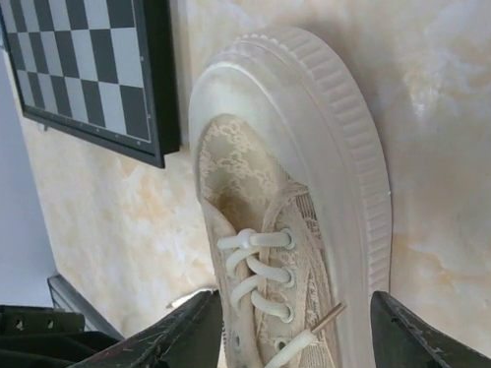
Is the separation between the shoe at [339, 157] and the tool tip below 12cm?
Yes.
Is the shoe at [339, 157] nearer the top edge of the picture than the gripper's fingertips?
Yes.
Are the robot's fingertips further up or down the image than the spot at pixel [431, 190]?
Down.
